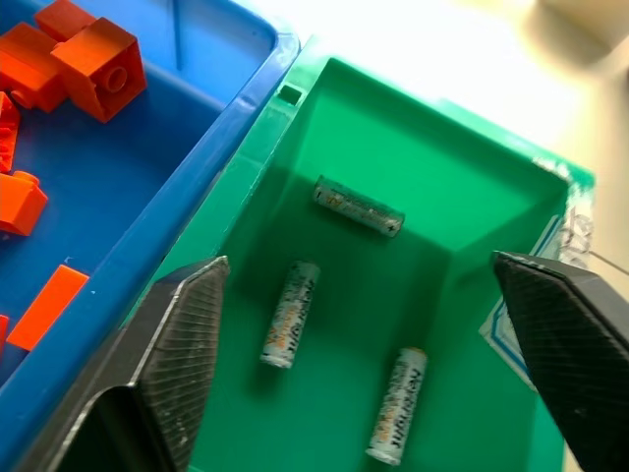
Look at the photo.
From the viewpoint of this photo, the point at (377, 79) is 6.2 in away.
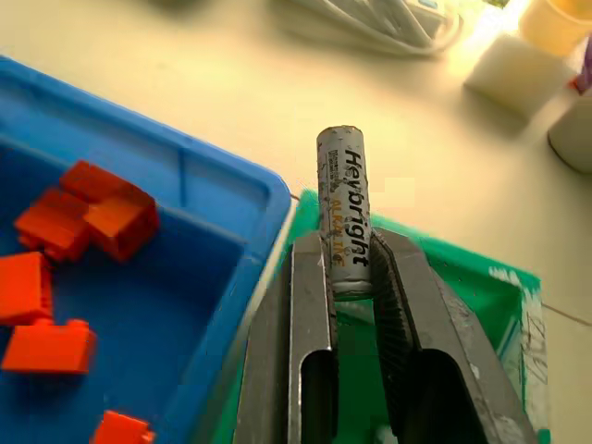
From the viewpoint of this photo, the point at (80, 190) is 7.6 in away.
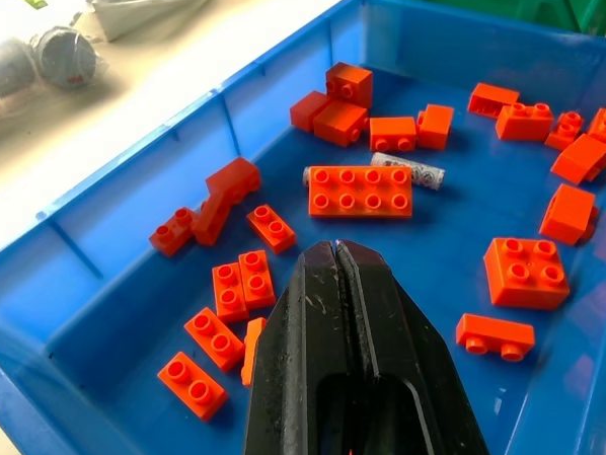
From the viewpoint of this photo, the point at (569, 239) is 8.3 in away.
